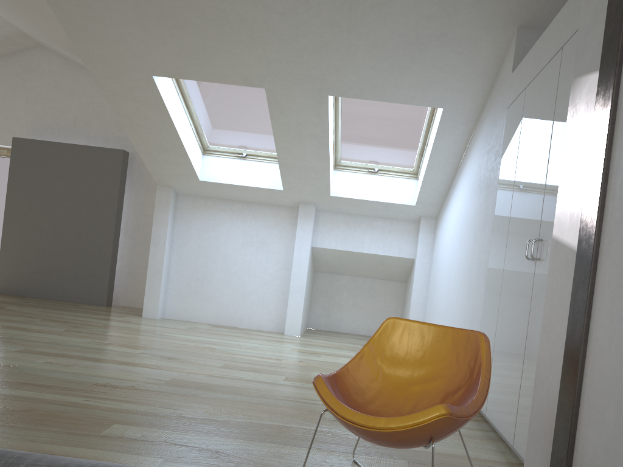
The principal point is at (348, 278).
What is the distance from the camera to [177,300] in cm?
713

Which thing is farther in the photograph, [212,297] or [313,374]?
[212,297]

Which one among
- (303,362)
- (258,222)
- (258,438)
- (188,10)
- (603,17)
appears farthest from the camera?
(258,222)

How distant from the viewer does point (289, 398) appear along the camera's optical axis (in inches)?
145

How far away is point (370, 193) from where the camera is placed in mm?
6658

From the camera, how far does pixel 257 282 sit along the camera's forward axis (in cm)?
710

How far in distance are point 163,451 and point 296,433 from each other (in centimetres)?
75

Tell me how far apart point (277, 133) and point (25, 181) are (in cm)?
441

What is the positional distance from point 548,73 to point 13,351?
4.22m

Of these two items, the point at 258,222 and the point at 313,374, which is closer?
the point at 313,374

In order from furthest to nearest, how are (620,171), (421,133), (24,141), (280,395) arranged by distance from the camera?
(24,141)
(421,133)
(280,395)
(620,171)

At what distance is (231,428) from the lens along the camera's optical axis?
2.89 metres

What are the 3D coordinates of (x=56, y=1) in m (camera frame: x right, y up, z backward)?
(-2.31, 2.19, -4.28)

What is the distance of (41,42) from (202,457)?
7558 mm

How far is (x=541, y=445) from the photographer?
6.91 ft

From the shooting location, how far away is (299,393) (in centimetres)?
388

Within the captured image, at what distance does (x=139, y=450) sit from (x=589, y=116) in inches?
92.2

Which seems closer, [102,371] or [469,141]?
[102,371]

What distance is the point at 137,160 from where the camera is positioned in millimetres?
7964

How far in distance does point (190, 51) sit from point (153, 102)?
945 mm

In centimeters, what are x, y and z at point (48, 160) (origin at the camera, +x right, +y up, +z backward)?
(-426, 167, -768)

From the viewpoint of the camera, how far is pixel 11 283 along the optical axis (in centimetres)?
771

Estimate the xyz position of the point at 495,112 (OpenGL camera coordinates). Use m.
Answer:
(1.19, 1.34, -4.37)
